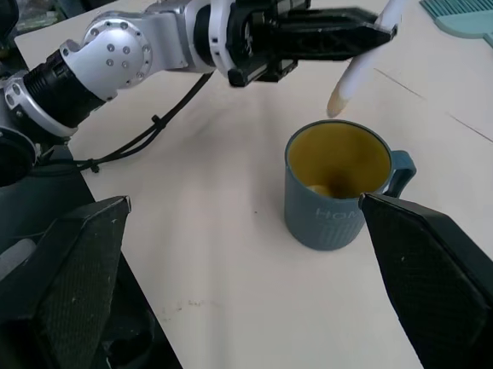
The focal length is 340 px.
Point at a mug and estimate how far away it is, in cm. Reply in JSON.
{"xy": [338, 160], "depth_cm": 30.0}
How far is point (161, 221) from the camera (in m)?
0.35
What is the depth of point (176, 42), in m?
0.27
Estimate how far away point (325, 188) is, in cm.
33.0
